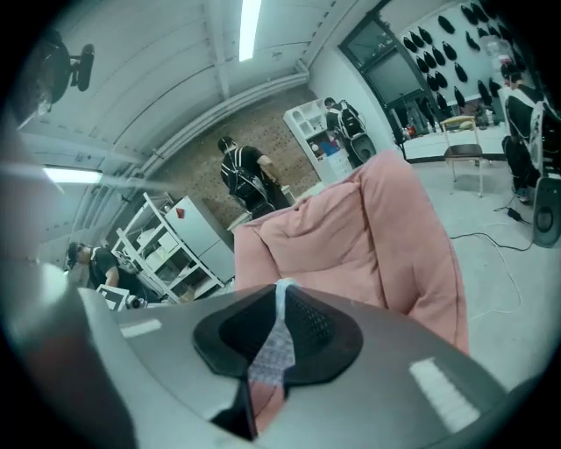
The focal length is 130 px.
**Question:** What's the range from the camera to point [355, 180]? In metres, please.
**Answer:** 0.33 meters

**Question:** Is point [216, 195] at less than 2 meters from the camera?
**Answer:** no

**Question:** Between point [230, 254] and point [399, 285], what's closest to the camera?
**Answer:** point [399, 285]

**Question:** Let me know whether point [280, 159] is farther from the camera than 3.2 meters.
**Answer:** no

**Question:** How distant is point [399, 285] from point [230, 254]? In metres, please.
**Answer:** 2.16 meters

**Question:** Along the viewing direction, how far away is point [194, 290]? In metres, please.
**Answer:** 2.05 meters

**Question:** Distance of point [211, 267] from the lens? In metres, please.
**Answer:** 1.97 meters

